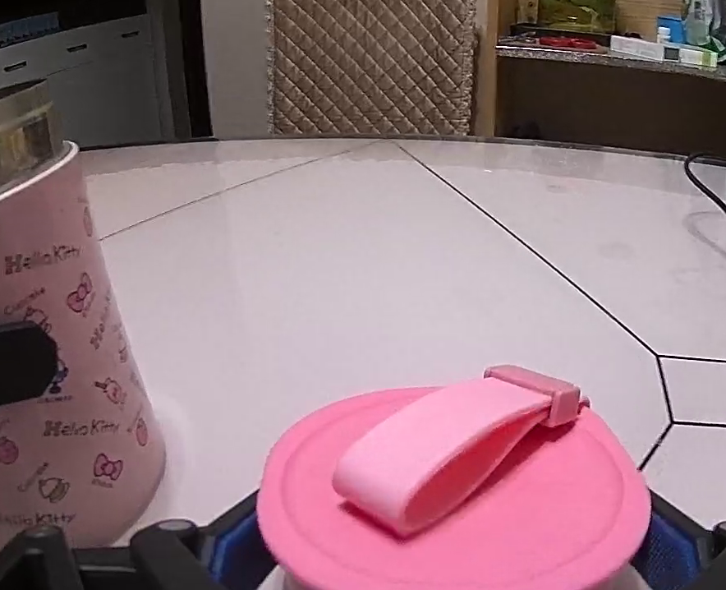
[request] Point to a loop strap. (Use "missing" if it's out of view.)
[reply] (452, 446)
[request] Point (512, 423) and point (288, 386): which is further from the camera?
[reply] point (288, 386)
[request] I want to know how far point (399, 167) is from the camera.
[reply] 47.4 centimetres
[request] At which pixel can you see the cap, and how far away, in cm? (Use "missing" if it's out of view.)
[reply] (452, 512), 11.3 centimetres
